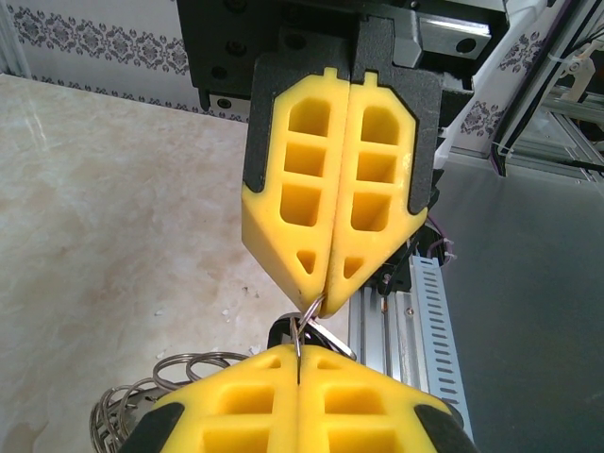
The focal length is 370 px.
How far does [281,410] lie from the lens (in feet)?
0.206

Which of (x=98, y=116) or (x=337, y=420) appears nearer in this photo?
(x=337, y=420)

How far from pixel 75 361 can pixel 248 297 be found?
188 millimetres

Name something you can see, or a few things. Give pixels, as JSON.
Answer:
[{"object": "tiny dark key", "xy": [280, 330]}]

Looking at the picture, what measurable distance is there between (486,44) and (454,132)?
0.329 meters

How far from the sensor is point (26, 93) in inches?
27.04

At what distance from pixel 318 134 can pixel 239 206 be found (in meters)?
0.457

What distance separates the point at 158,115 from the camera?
698 mm

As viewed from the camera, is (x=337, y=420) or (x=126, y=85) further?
(x=126, y=85)

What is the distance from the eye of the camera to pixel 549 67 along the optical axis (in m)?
0.623

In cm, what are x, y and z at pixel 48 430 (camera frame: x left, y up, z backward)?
(21.4, -17.5, -31.8)

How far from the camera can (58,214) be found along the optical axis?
19.35 inches

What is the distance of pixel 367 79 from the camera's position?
0.102 meters

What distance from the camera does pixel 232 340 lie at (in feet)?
1.325

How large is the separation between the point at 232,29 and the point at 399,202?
0.072 m

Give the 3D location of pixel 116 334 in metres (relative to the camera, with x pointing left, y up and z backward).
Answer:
(0.188, -0.110, -0.388)

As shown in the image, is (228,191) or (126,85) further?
(126,85)

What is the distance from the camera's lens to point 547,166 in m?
0.783
